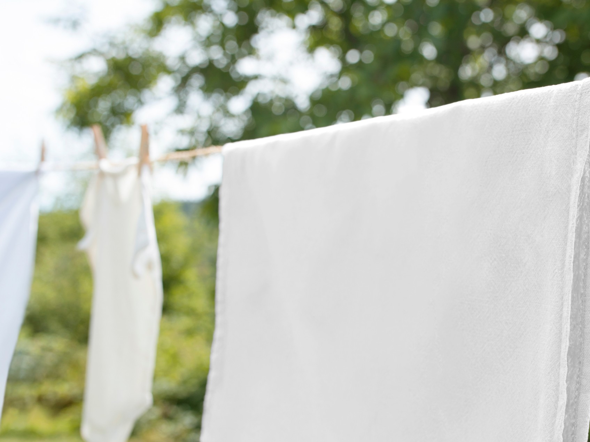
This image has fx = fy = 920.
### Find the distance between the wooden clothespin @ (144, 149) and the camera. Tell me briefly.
Maybe 129.3 centimeters.

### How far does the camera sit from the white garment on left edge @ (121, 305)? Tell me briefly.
The white garment on left edge @ (121, 305) sits about 135.3 centimeters away.

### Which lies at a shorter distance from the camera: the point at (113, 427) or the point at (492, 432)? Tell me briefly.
Looks like the point at (492, 432).

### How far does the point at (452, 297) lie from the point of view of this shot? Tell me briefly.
Roughly 94.9 centimeters from the viewpoint.

